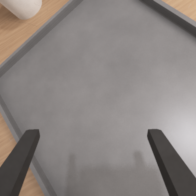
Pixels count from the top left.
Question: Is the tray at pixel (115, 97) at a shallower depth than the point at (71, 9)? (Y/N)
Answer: Y.

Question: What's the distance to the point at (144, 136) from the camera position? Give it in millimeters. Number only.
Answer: 175

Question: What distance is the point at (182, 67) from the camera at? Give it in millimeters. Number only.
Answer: 184

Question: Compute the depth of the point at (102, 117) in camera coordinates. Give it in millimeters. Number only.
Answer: 192

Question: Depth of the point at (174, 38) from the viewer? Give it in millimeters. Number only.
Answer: 195

